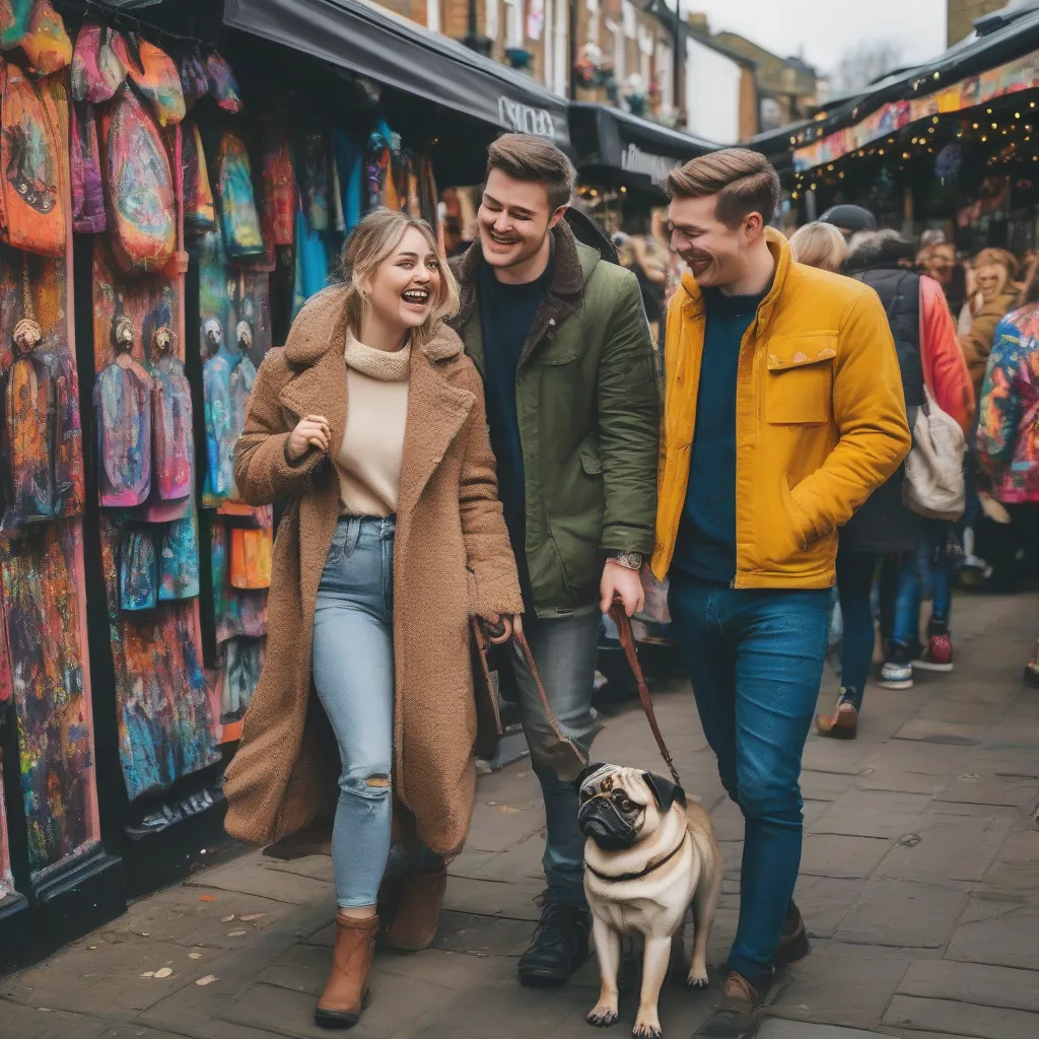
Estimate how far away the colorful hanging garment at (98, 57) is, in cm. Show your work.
Edges: (93, 21), (94, 103)
Actual size ≈ 23.9 cm
Apparent size = √((94 - 93)² + (103 - 21)²) = 82 px
Focal length ≈ 1400 px
Distance from the camera = focal length × actual size / apparent size = 1400 × 23.9 / 82 = 408.0 cm
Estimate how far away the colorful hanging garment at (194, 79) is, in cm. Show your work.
Edges: (183, 51), (194, 105)
Actual size ≈ 17.7 cm
Apparent size = √((194 - 183)² + (105 - 51)²) = 55 px
Distance from the camera = focal length × actual size / apparent size = 1400 × 17.7 / 55 = 450.5 cm
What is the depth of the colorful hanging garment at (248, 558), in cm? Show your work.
Edges: (250, 528), (250, 589)
Actual size ≈ 21.8 cm
Apparent size = 589 - 528 = 61 px
Distance from the camera = focal length × actual size / apparent size = 1400 × 21.8 / 61 = 500.3 cm
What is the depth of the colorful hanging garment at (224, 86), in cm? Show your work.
Edges: (214, 51), (231, 113)
Actual size ≈ 21.0 cm
Apparent size = √((231 - 214)² + (113 - 51)²) = 64 px
Distance from the camera = focal length × actual size / apparent size = 1400 × 21.0 / 64 = 459.4 cm
